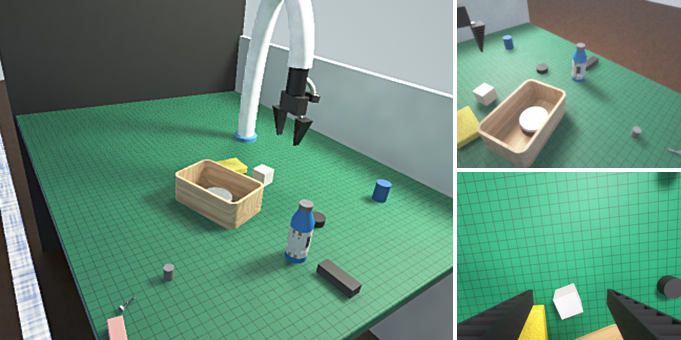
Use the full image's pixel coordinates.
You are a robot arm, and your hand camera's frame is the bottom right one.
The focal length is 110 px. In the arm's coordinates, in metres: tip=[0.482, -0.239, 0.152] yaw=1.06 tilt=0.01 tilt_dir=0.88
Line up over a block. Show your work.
Block: at (567, 301)
Spot straight below the gripper: (569, 266)
Gap right in the picture ≈ -0.004 m
Gap up in the picture ≈ -0.060 m
Picture right, in the arm's axes = (cos(yaw), sin(yaw)) = (cos(1.06), sin(1.06)) = (0.489, 0.872)
Picture up, in the arm's axes = (-sin(yaw), cos(yaw)) = (-0.872, 0.489)
Move = gap right × picture right + gap up × picture up = -0.004 × (0.489, 0.872) + (-0.060) × (-0.872, 0.489) = (0.050, -0.033) m
Goal = tip + move = (0.482, -0.239) + (0.050, -0.033) = (0.532, -0.272) m
Length of the move = √(0.050² + (-0.033)²) = 0.060 m
Lined up before moving (within 0.02 m)? 0.060 ≥ 0.02, so no
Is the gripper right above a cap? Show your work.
Cap: at (671, 286)
Spot straight below the gripper: (569, 266)
Gap right in the picture ≈ 0.221 m
Gap up in the picture ≈ -0.045 m
Picture right, in the arm's axes = (cos(yaw), sin(yaw)) = (cos(1.06), sin(1.06)) = (0.489, 0.872)
Picture up, in the arm's axes = (-sin(yaw), cos(yaw)) = (-0.872, 0.489)
Move = gap right × picture right + gap up × picture up = 0.221 × (0.489, 0.872) + (-0.045) × (-0.872, 0.489) = (0.147, 0.171) m
Goal = tip + move = (0.482, -0.239) + (0.147, 0.171) = (0.629, -0.068) m
Length of the move = √(0.147² + 0.171²) = 0.225 m
Lined up (within 0.02 m)? 0.225 ≥ 0.02, so no
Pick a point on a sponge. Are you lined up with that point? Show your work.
Sponge: at (535, 324)
Spot straight below the gripper: (569, 266)
Gap right in the picture ≈ -0.075 m
Gap up in the picture ≈ -0.126 m
Picture right, in the arm's axes = (cos(yaw), sin(yaw)) = (cos(1.06), sin(1.06)) = (0.489, 0.872)
Picture up, in the arm's axes = (-sin(yaw), cos(yaw)) = (-0.872, 0.489)
Move = gap right × picture right + gap up × picture up = -0.075 × (0.489, 0.872) + (-0.126) × (-0.872, 0.489) = (0.073, -0.127) m
Goal = tip + move = (0.482, -0.239) + (0.073, -0.127) = (0.555, -0.366) m
Length of the move = √(0.073² + (-0.127)²) = 0.146 m
Lined up (within 0.02 m)? 0.146 ≥ 0.02, so no
